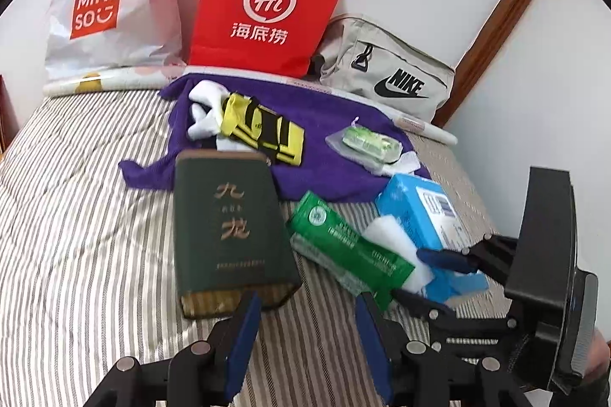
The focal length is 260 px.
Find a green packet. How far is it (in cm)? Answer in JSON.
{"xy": [362, 265], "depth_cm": 22.7}
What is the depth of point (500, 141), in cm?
54.7
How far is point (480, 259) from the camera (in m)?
0.184
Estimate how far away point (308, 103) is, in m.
0.390
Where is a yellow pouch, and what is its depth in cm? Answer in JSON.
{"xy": [249, 122], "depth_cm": 26.6}
